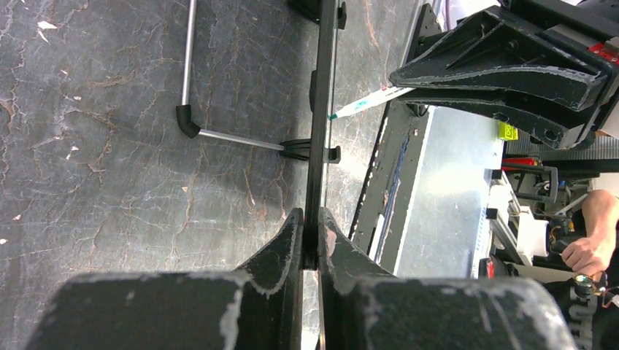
end effector lateral offset to the marker (centimetres) = 6 to the right
the marker depth along approach from the gripper tips (centimetres) = 12
